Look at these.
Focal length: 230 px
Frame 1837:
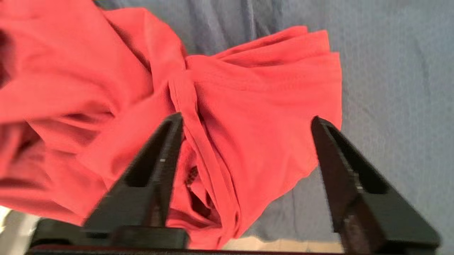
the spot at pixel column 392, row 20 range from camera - 22.8cm
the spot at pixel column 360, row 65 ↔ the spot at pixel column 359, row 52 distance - 1.3cm
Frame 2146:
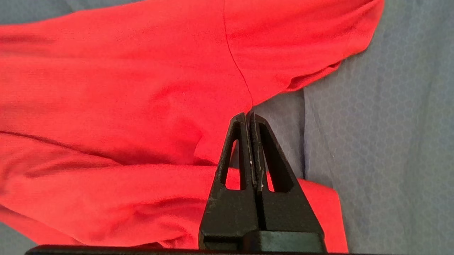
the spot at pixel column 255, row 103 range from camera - 20.5cm
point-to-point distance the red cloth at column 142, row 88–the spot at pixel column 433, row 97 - 27.5cm
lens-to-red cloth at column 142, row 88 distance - 21.1cm
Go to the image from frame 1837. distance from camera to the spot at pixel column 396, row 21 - 22.8cm
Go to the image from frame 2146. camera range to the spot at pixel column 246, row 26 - 20.9cm
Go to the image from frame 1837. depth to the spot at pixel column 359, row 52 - 22.8cm
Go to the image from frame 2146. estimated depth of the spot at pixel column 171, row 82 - 20.8cm
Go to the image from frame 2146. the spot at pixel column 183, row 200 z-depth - 19.9cm
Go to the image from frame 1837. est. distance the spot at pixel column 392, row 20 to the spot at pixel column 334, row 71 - 9.7cm
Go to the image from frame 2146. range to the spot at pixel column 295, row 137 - 22.3cm
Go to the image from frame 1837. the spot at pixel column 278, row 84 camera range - 20.1cm
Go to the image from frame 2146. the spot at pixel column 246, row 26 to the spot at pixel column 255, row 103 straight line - 7.3cm
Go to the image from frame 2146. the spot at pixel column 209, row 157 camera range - 20.3cm
